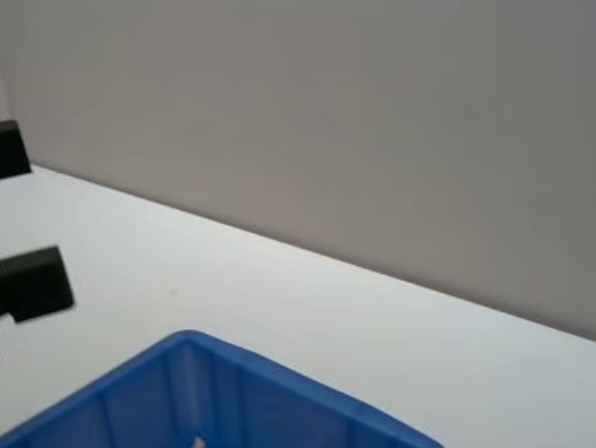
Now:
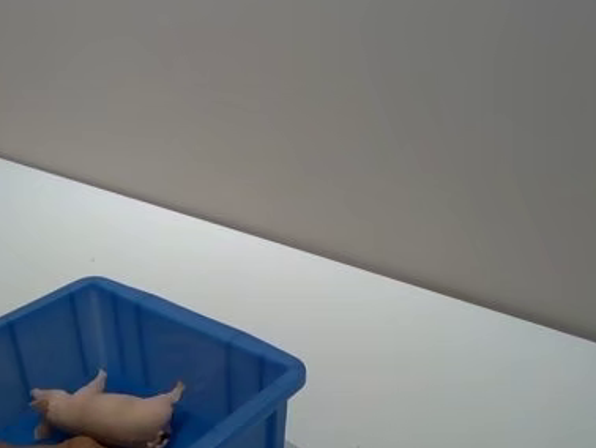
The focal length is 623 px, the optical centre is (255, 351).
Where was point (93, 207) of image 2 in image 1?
[168, 229]
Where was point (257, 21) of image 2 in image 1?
[356, 28]
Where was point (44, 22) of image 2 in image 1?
[116, 34]
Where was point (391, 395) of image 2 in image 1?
out of view
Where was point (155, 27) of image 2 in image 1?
[237, 37]
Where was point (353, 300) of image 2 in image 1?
[465, 340]
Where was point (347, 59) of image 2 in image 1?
[462, 69]
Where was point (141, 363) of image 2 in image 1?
[240, 427]
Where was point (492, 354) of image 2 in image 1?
out of view
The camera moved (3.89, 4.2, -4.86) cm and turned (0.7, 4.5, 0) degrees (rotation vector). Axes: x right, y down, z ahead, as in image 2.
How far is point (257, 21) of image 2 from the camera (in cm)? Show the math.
Same point in image 1: (356, 28)
Lens distortion: small
With the camera's turn undone = (356, 28) rotated by (-0.7, -4.5, 0) degrees = (306, 41)
Parallax in x = 306 - 257 = 49 px
Pixels from centre = 306 - 255 = 51 px
Depth = (focal length · move right - pixels from centre · move ahead) / parallax = (623 · 3.89 - 51 · (-4.86)) / 49 = (2423.47 - (-247.86)) / 49 = 2671.33 / 49 = 54.5 cm
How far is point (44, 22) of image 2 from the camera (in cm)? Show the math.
Same point in image 1: (116, 34)
Lens distortion: small
With the camera's turn undone = (116, 34) rotated by (-0.7, -4.5, 0) degrees = (65, 37)
Parallax in x = 65 - 44 = 21 px
Pixels from centre = 65 - 255 = -190 px
Depth = (focal length · move right - pixels from centre · move ahead) / parallax = (623 · 3.89 - (-190) · (-4.86)) / 21 = (2423.47 - 923.4) / 21 = 1500.07 / 21 = 71.4 cm
